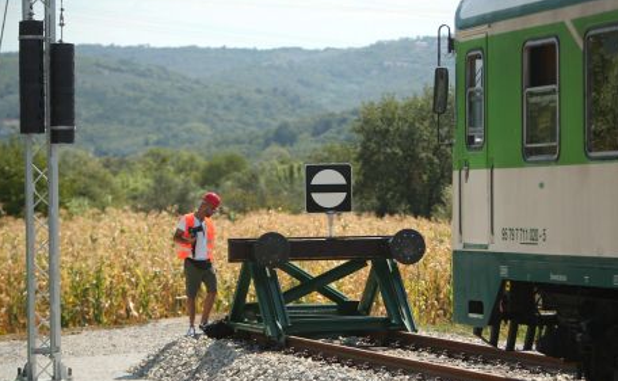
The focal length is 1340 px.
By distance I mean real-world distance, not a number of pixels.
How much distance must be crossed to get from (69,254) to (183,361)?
987 cm

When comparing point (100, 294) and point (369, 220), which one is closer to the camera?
point (100, 294)

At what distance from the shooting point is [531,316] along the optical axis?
12.2 metres

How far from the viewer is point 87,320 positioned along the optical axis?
927 inches

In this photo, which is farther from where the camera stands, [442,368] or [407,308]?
[407,308]

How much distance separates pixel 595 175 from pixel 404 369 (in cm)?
449

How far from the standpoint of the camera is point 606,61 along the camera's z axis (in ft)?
34.7

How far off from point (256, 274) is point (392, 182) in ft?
129

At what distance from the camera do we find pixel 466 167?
40.9 ft

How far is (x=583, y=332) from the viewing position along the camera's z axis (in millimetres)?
11216

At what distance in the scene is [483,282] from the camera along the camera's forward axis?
12.2m

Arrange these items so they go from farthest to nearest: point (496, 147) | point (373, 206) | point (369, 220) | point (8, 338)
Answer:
point (373, 206)
point (369, 220)
point (8, 338)
point (496, 147)

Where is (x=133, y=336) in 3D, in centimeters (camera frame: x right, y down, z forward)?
(-272, 227, 2084)

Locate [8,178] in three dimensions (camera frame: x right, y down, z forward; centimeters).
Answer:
(-1180, -48, 5308)

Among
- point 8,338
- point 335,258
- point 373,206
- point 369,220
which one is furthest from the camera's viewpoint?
point 373,206

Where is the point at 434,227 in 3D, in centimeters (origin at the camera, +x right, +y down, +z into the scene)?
(328, 96, 3498)

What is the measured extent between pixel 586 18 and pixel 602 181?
1.34 meters

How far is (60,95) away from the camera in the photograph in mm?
14520

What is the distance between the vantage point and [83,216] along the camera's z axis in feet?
133

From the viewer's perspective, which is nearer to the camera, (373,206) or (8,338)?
(8,338)

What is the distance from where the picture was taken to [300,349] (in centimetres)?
1651

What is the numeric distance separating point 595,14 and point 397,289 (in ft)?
25.1

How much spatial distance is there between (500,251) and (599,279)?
4.75ft
